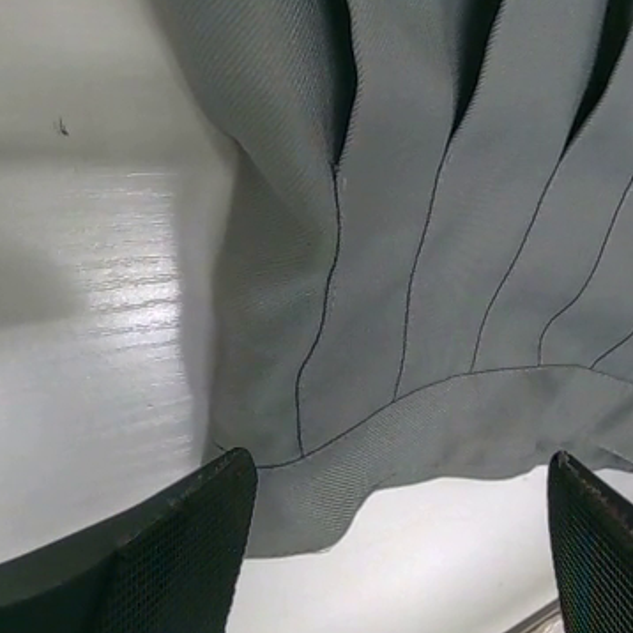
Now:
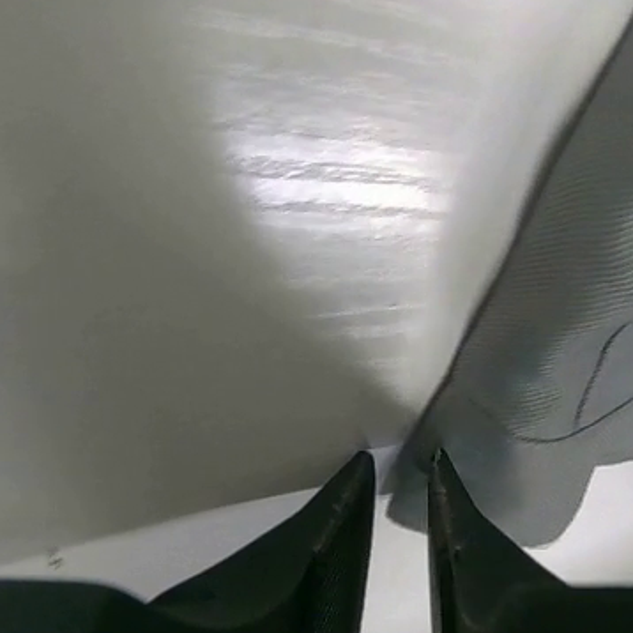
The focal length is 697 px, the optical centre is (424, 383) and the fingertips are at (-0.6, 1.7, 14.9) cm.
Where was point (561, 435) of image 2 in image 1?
[290, 460]
